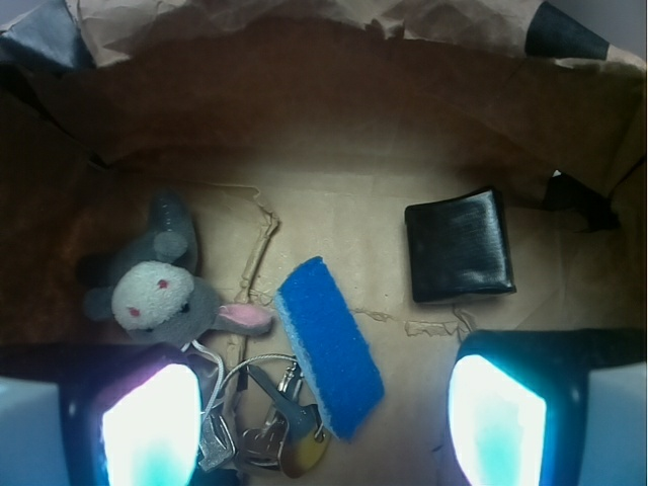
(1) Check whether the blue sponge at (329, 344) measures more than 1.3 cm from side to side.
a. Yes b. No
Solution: a
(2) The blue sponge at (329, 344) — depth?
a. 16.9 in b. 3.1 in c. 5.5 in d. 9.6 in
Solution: c
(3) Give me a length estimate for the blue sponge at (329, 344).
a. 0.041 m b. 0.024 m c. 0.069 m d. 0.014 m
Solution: c
